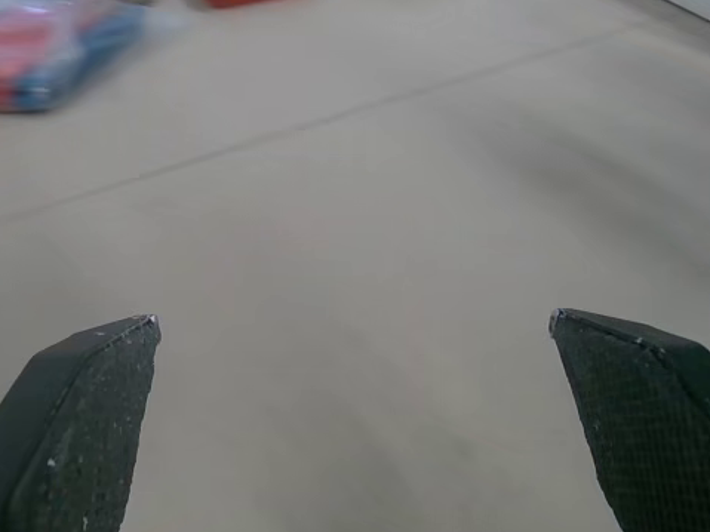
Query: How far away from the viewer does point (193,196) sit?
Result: 298 mm
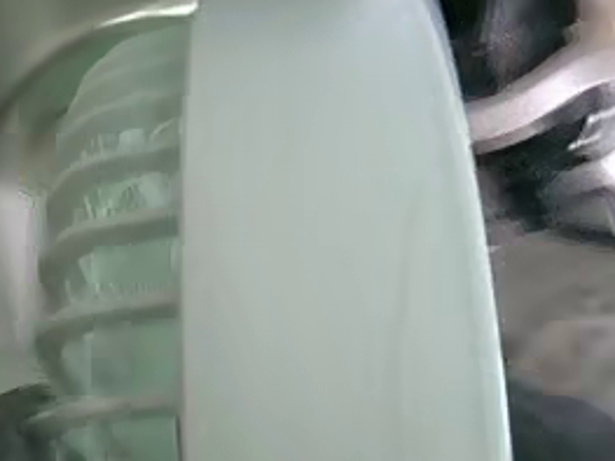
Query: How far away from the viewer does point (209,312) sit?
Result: 70 mm
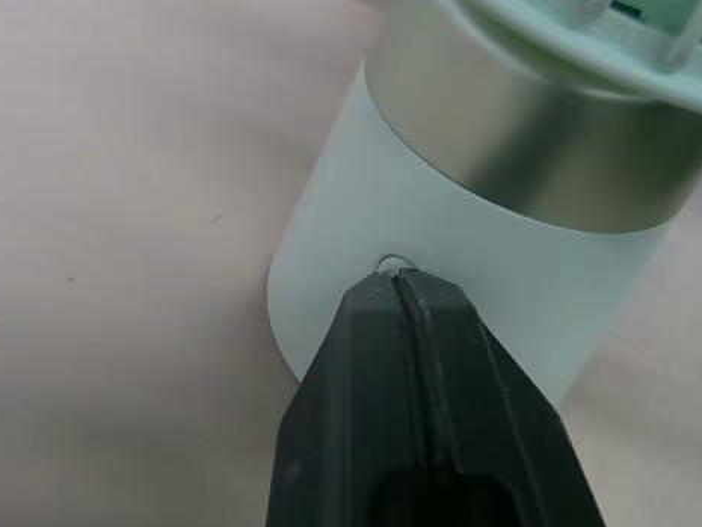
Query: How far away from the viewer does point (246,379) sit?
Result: 136 mm
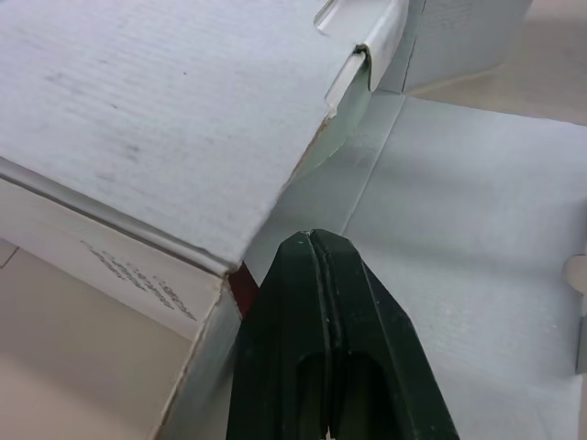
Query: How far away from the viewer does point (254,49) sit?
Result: 90 mm
